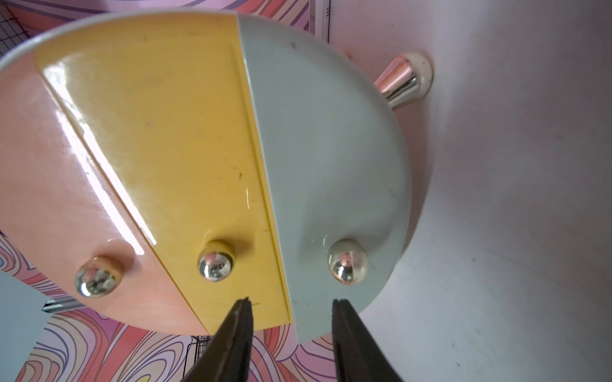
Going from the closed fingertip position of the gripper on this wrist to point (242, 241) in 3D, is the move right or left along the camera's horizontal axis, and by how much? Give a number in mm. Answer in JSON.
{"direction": "left", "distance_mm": 31}

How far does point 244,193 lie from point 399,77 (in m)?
0.10

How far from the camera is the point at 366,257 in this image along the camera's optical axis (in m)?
0.12

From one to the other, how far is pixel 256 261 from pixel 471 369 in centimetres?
14.1

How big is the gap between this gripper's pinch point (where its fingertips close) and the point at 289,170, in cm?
6.0

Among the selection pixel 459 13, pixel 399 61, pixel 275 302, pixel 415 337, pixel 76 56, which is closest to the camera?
pixel 76 56

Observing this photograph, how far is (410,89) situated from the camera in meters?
0.12

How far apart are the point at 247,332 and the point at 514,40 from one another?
0.14 m

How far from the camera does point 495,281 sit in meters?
0.10

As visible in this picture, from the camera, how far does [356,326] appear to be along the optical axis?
77mm

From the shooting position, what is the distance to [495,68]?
0.285 feet

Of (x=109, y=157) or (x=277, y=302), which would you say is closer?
(x=109, y=157)

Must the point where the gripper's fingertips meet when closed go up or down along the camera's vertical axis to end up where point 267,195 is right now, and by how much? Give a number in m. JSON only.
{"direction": "up", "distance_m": 0.048}

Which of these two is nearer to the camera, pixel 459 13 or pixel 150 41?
pixel 150 41

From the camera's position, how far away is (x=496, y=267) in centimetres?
10.1

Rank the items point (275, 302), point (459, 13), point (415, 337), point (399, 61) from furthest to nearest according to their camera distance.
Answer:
1. point (415, 337)
2. point (275, 302)
3. point (399, 61)
4. point (459, 13)

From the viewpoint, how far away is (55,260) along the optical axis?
0.12 m

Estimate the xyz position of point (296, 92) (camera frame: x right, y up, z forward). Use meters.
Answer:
(0.000, 0.036, 0.084)

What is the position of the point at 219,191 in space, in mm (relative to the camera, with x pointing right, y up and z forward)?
(-37, 0, 103)

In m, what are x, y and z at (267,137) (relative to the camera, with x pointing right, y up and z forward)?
(-0.012, 0.021, 0.091)

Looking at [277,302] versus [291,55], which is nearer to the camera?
[291,55]

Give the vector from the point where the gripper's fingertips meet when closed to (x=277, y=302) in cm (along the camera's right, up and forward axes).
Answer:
(-1.3, -2.3, 5.6)

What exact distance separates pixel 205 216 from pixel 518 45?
145 millimetres

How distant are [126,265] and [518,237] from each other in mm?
195

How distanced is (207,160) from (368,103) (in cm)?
7.4

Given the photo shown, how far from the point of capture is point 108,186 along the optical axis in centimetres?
9.7

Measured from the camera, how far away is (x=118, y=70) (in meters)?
0.07
